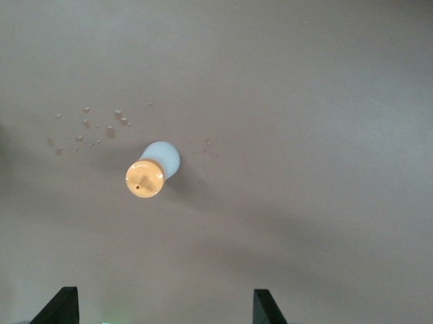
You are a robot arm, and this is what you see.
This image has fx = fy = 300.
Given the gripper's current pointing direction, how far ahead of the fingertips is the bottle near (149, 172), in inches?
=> 9.9 in.
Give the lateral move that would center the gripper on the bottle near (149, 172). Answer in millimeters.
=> Left by 39 mm.
